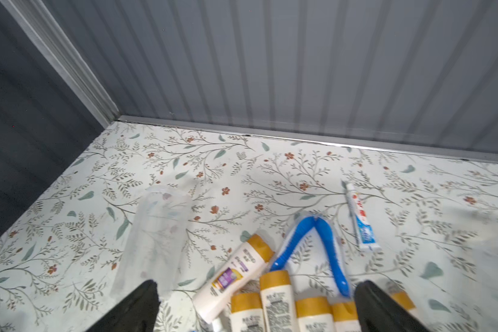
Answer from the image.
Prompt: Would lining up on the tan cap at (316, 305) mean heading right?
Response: Yes.

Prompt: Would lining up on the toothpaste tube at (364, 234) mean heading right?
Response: Yes.

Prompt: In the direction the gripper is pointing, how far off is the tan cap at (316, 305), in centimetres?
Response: 9.6 cm.

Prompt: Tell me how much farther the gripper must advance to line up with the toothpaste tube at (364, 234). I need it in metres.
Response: 0.180 m.

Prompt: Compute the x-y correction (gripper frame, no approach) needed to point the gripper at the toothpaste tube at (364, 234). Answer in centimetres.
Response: 15.8 cm right / 12.5 cm down.

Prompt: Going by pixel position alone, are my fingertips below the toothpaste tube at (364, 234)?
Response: Yes.

